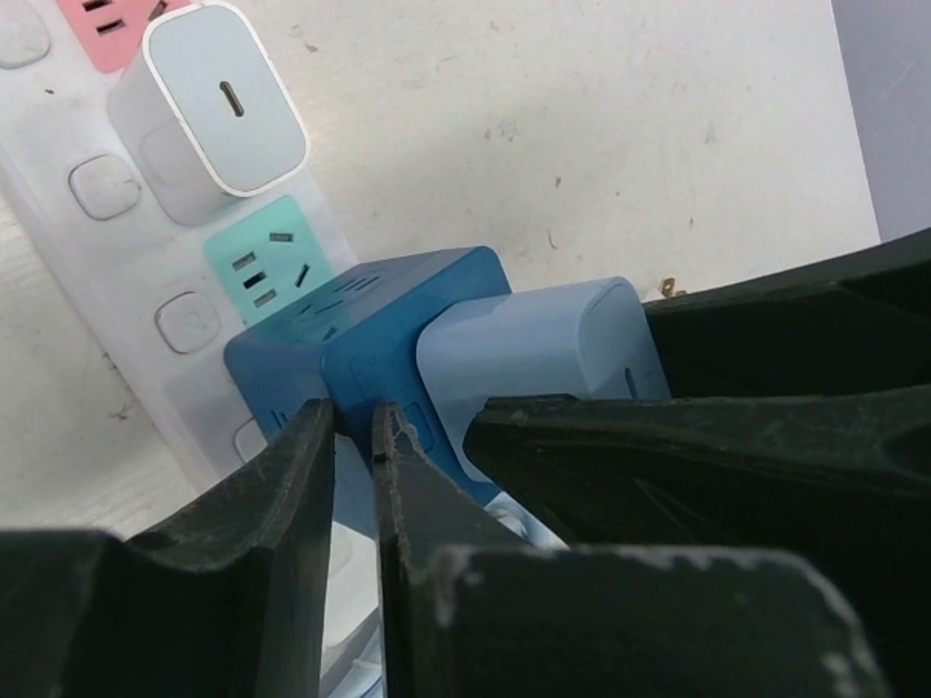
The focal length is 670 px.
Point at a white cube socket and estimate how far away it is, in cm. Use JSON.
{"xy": [203, 113], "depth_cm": 14.6}
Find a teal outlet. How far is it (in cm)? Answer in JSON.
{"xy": [266, 259], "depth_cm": 22.1}
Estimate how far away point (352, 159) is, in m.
0.247
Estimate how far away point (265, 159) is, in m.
0.153
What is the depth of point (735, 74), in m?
0.383
